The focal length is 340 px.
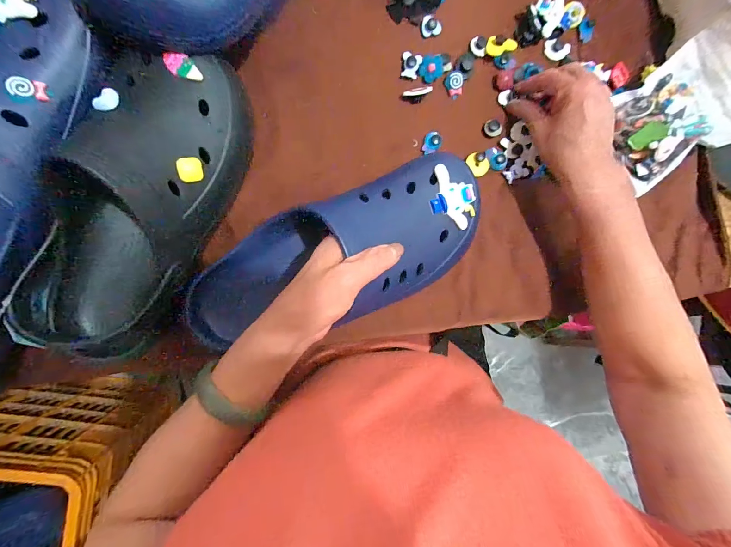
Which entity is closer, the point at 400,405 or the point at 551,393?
the point at 400,405

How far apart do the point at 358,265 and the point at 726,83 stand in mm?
413

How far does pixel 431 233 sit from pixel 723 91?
1.084 ft

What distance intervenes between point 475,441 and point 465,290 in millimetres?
173

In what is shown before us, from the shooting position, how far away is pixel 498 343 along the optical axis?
103.2cm

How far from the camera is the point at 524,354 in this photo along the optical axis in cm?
105.0

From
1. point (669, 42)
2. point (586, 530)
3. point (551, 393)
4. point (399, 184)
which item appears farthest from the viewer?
point (551, 393)

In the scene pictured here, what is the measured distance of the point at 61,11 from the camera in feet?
0.837

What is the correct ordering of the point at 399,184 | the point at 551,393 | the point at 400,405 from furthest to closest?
the point at 551,393 > the point at 399,184 > the point at 400,405

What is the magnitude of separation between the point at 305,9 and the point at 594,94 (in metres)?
0.278

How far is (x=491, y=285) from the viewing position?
14.36 inches

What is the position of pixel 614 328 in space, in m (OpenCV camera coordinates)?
(0.234, 0.052, 0.319)

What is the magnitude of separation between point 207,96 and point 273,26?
10.6cm

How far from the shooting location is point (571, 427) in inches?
41.19

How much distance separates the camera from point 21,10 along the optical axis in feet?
0.799

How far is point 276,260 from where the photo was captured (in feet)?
1.031

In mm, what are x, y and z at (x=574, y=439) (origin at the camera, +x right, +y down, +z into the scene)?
(640, 509, 1041)

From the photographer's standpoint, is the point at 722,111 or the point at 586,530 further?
the point at 722,111

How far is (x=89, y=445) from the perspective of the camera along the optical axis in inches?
24.00

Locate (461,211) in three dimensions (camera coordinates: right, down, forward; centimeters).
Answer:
(8.4, -5.4, 29.7)

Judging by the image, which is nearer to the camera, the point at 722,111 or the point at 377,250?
the point at 377,250

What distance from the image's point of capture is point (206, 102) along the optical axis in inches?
10.86

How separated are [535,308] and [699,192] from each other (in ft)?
0.735
